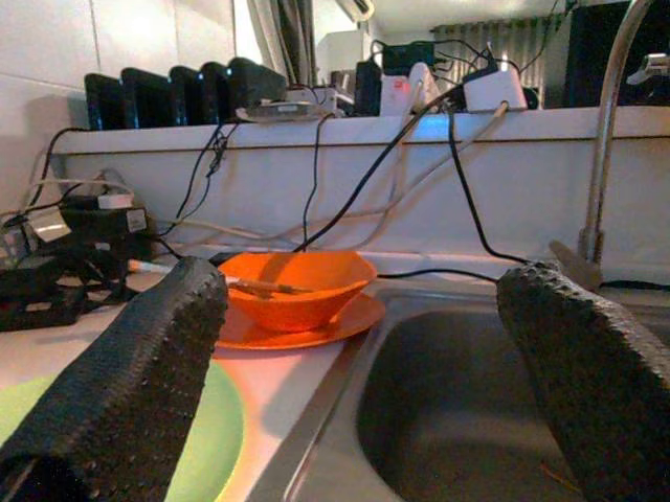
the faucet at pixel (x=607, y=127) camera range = 46.3 centimetres
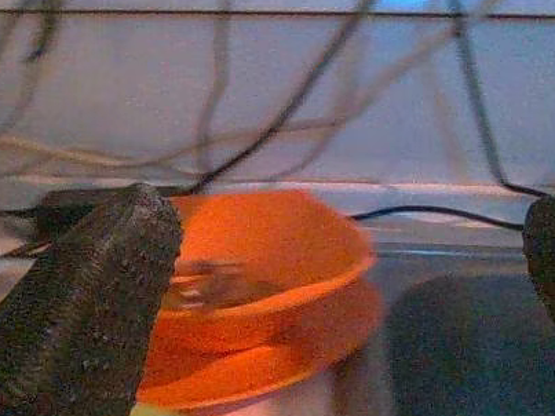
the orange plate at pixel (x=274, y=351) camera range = 33.7 centimetres
